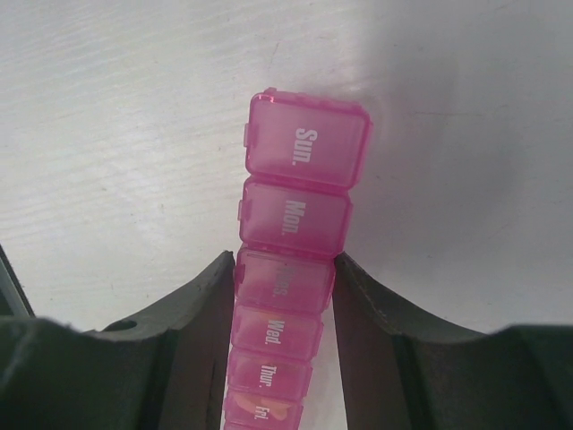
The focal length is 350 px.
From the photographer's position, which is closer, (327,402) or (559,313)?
(559,313)

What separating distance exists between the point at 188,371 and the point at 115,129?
0.138m

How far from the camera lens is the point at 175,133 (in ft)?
0.533

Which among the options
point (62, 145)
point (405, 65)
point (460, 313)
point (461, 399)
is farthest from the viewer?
point (62, 145)

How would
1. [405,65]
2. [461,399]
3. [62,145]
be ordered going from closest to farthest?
[461,399] → [405,65] → [62,145]

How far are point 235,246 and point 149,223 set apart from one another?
0.162 feet

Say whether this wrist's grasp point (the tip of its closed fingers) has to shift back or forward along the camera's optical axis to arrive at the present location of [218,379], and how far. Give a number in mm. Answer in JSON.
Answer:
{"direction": "back", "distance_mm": 45}

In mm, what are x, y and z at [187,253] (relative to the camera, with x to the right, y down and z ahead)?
(-51, 19, 186)

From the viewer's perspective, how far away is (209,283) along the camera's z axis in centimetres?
10.4

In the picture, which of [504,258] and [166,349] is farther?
[504,258]

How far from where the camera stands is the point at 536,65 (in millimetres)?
117

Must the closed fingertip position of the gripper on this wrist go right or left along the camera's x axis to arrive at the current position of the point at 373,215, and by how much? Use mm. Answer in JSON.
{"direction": "right", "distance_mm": 41}

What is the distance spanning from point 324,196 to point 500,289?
93 mm

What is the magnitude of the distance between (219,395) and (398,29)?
139mm

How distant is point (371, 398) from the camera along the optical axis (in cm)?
8.0

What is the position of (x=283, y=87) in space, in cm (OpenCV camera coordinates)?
(0.0, -5.3, 14.2)

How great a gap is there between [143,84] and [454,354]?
163 millimetres

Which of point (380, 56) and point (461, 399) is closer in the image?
point (461, 399)

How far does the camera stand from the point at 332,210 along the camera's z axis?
0.125 m

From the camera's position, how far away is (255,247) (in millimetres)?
137

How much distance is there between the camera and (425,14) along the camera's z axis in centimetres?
12.1

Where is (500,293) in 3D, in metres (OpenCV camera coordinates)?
(0.095, 0.034, 0.150)

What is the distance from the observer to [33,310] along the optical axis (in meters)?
0.244

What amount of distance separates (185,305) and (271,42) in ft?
0.347

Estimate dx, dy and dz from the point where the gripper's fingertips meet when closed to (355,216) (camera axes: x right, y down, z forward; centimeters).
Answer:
(3.4, -1.8, 0.6)

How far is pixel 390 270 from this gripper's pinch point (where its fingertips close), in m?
0.053

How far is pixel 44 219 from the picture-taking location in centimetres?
20.6
